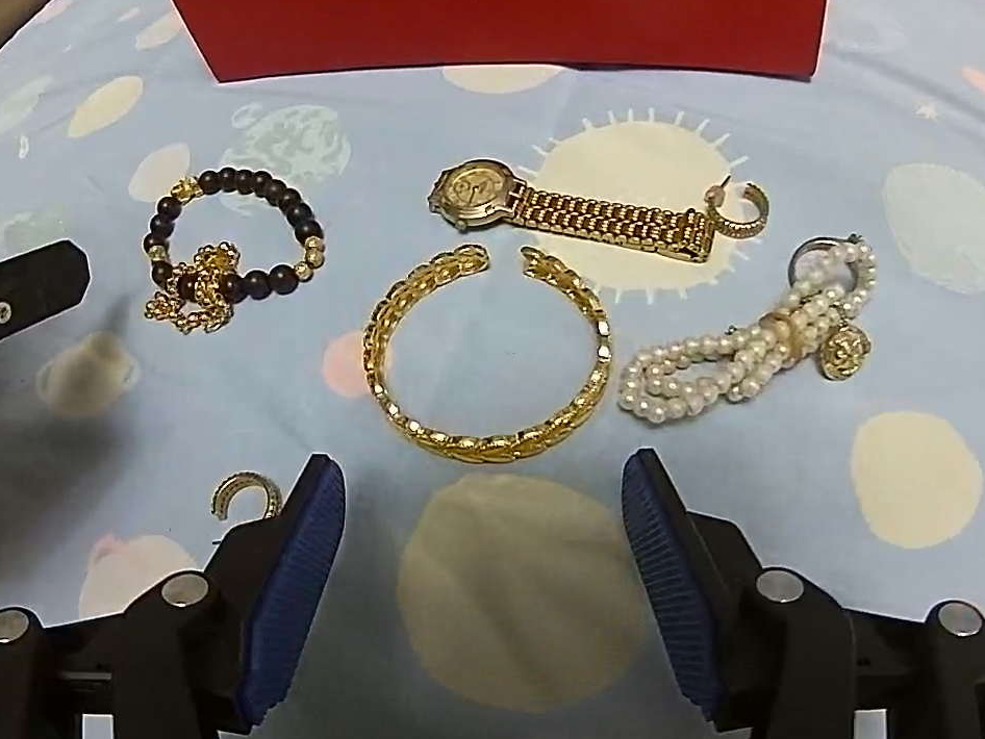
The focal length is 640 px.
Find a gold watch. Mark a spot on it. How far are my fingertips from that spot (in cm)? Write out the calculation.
Where the fingertips would meet: pixel (485, 473), depth ~ 12.9 cm
Gold watch: pixel (574, 209), depth ~ 17.3 cm
Ahead = object depth - fingertip depth = 17.3 - 12.9 = 4.4 cm
Right of the fingertips ~ 2.5 cm
Down from the fingertips ~ -6.0 cm
Distance = sqrt(ahead**2 + right**2 + down**2) = sqrt(4.4**2 + 2.5**2 + (-6.0)**2) = 7.8 cm
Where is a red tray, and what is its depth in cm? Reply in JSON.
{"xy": [511, 11], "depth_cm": 19.7}
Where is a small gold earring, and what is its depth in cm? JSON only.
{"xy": [248, 492], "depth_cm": 14.3}
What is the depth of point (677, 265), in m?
0.158
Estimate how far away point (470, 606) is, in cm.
11.9
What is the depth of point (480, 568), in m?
0.124
